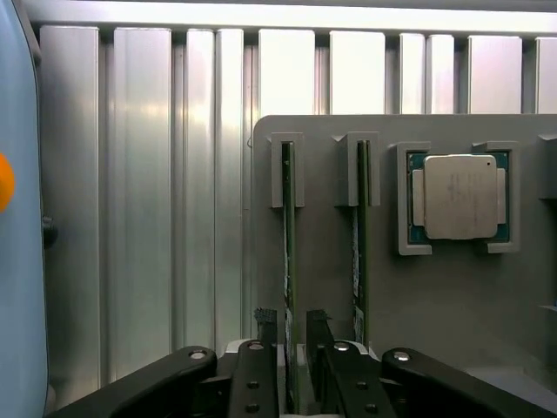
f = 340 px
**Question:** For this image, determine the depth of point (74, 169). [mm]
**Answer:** 189 mm

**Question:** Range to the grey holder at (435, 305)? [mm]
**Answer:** 187 mm

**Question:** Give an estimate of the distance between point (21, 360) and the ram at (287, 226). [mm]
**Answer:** 137 mm

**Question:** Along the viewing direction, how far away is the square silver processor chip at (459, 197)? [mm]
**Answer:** 172 mm

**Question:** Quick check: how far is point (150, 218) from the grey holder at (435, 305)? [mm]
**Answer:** 165 mm

